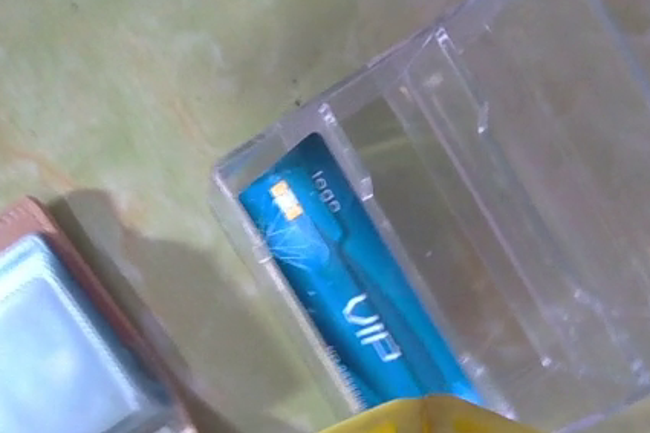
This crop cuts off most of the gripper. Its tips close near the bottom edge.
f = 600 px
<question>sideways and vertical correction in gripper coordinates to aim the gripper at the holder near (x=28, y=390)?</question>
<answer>Left 12.1 centimeters / down 6.0 centimeters</answer>
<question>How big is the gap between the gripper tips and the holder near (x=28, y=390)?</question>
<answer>15.2 centimeters</answer>
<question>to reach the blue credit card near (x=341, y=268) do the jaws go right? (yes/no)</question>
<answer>No</answer>
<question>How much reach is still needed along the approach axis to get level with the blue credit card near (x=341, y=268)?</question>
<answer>6.9 centimeters</answer>
